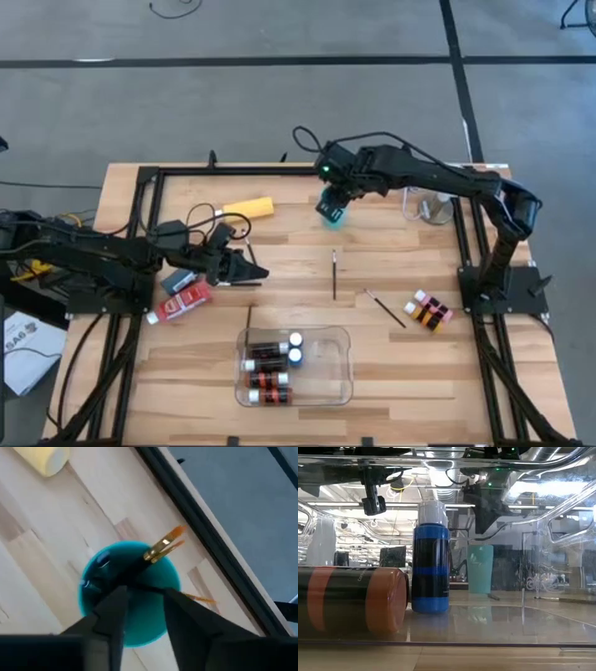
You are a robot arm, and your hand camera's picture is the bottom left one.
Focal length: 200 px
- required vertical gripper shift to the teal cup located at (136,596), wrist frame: down: 1.8 inches
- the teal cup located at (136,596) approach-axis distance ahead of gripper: 2.9 inches
